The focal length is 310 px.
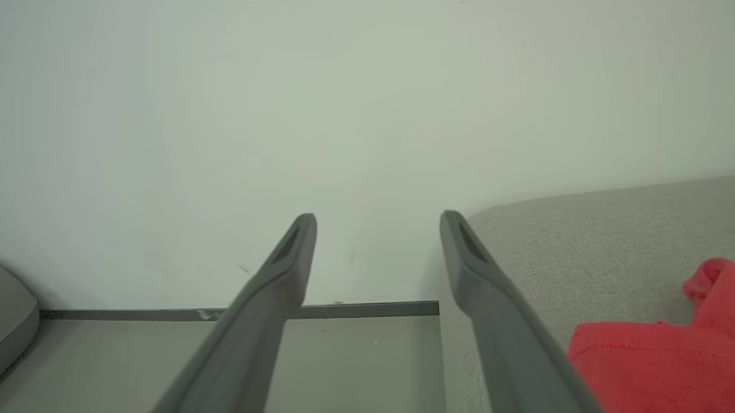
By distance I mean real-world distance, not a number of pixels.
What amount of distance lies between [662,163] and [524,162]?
6.50 inches

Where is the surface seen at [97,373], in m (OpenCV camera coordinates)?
(-0.670, 0.416, 0.739)

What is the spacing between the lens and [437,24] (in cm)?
36.3

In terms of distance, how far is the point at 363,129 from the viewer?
0.462m

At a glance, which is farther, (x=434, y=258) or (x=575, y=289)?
(x=434, y=258)

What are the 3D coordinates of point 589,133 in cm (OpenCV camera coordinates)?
(28.1, -9.2, 39.8)

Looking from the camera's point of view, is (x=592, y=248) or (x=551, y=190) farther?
(x=551, y=190)

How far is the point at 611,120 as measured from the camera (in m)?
0.382

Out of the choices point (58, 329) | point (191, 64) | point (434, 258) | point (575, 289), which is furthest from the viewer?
point (58, 329)

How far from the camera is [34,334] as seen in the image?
0.847 m

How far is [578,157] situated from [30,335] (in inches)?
54.55

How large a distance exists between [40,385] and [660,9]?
1378 millimetres

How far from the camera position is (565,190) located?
448mm

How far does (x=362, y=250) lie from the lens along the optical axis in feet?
2.018

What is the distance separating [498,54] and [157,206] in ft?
1.981

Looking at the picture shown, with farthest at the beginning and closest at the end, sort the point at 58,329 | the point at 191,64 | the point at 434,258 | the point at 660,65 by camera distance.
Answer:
1. the point at 58,329
2. the point at 434,258
3. the point at 191,64
4. the point at 660,65

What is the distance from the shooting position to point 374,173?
1.653ft

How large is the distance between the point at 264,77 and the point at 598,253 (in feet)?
1.477

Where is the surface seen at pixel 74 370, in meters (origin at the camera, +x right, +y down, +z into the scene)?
(-0.757, 0.425, 0.763)

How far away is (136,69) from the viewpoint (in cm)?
43.1

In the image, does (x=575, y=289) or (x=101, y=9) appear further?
(x=101, y=9)

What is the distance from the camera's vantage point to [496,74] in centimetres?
38.1

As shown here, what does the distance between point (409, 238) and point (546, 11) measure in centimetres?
37.6
